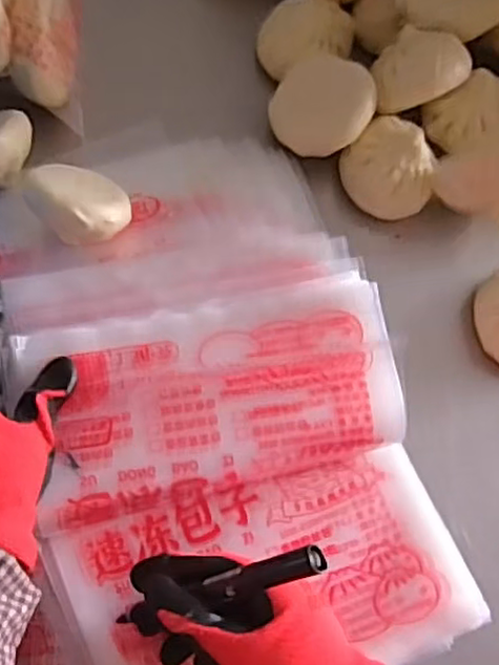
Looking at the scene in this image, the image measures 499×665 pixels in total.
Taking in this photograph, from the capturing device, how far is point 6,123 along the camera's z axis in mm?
500

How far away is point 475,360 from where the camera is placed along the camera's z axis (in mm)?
549

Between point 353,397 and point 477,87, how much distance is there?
26.6cm

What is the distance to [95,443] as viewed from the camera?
1.443ft

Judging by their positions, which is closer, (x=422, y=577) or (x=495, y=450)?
(x=422, y=577)

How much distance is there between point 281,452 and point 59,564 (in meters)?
0.170

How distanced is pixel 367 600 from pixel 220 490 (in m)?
0.124

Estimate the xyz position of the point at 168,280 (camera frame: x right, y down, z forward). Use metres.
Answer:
(-0.061, -0.035, 0.499)

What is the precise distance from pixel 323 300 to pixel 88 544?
9.31 inches

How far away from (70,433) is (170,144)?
0.257 metres

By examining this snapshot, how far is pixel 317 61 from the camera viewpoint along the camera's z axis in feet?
1.827

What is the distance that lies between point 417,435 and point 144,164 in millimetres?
298

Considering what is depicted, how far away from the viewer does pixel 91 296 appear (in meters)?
0.487

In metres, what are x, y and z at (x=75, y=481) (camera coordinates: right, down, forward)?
(-0.115, 0.099, 0.430)

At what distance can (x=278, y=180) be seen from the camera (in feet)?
1.835

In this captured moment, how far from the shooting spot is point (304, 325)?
0.491m

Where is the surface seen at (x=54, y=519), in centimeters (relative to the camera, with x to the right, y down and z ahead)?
(-12.8, 12.4, 42.5)

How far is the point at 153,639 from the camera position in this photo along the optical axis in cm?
43.5

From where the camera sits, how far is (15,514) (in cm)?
37.6
